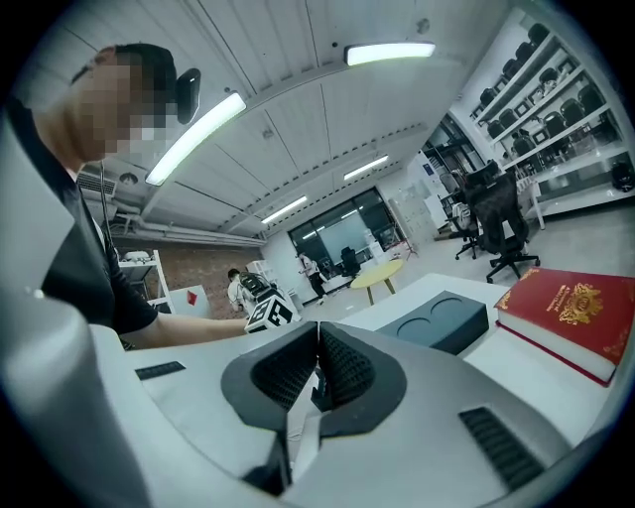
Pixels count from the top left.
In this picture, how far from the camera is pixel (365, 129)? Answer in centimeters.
Approx. 244.2 cm.
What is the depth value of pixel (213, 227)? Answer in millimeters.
Approx. 3284 mm.
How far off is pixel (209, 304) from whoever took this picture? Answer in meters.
Approx. 2.349 m.
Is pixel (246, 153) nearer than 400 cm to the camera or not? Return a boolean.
True
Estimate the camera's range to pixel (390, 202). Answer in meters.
Approx. 4.495 m.
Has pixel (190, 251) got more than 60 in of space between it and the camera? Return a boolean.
True
